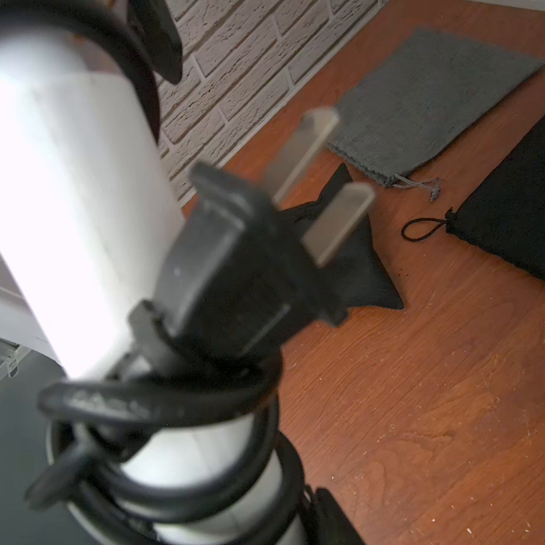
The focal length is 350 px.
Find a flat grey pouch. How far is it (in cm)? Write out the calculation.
Location: (431, 99)
Edge pixels: (366, 175), (476, 40)
Span in the image = sqrt((476 - 366)^2 + (175 - 40)^2) = 174 px
Physical span: about 24.4 cm
Distance from the camera = focal length * physical span / span in the image = 350 * 24.4 / 174 = 49.1 cm
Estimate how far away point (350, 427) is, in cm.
39.1
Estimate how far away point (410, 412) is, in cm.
37.0
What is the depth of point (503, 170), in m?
0.403
